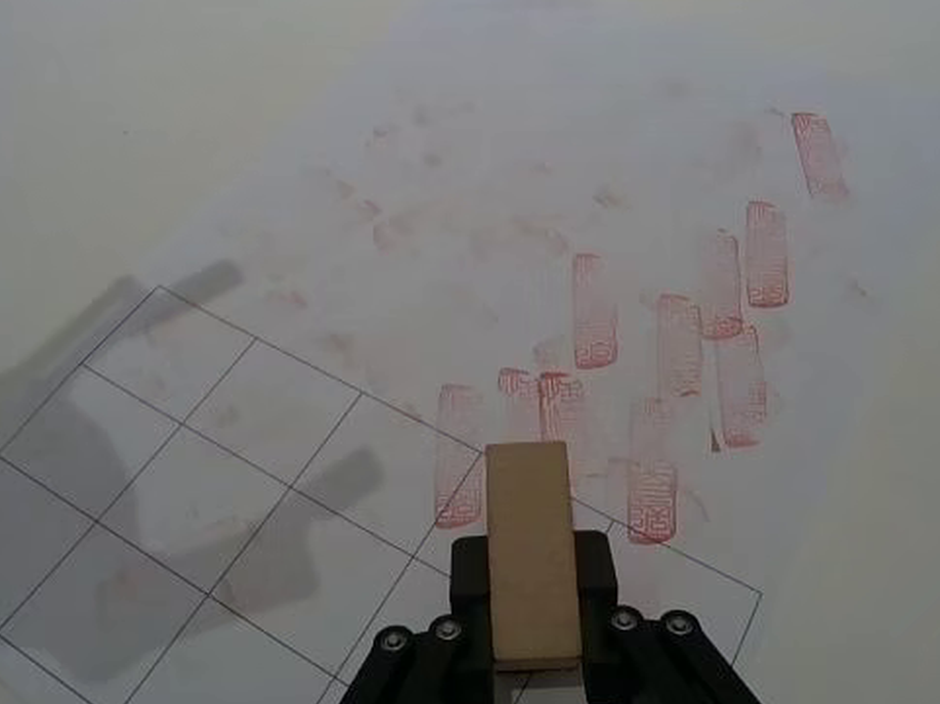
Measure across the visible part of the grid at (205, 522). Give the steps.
True span ≈ 9.7 cm
Edges: (77, 695), (320, 369)
Span in the image = √((320 − 77)² + (695 − 369)²) = 407 px
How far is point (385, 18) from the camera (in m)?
0.264
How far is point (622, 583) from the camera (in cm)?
17.8
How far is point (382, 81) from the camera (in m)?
0.252
